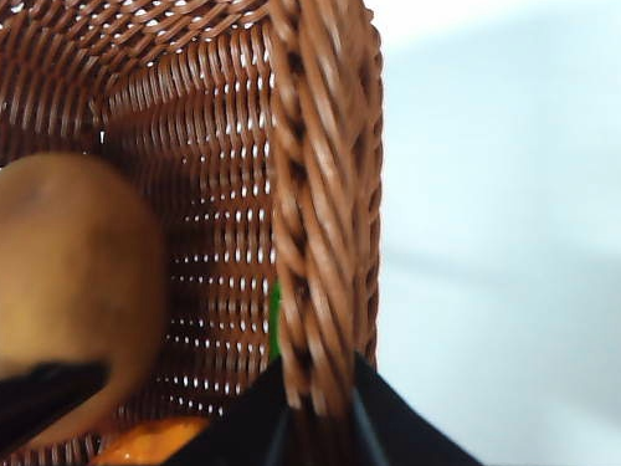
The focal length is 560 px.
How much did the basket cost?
I can't tell the basket's price from the photo.

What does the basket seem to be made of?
Woven wicker or plastic rattan

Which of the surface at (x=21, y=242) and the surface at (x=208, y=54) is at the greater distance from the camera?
the surface at (x=208, y=54)

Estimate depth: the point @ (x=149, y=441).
approx. 20.2 centimeters

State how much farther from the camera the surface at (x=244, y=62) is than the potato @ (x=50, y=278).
approx. 3.1 centimeters

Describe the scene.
A brown woven basket sits on a white surface, seen from close above. Inside are a rounded tan object, something shiny and orange, and a bit of something green. Dark gripper parts show at the lower edge, some of them overlapping the basket's rim.

